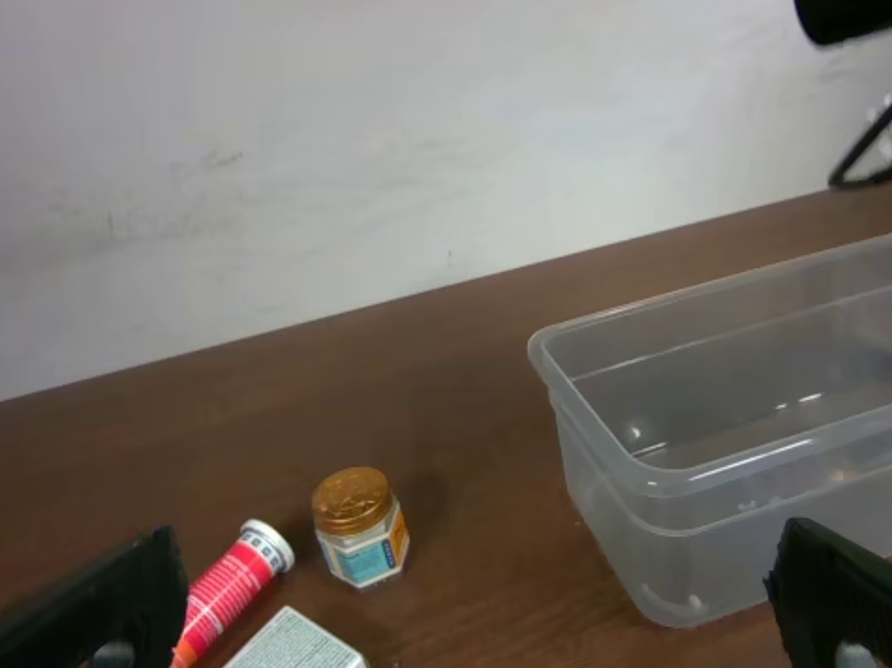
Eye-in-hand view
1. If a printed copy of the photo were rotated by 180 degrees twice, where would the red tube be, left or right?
left
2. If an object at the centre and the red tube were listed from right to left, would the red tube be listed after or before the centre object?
after
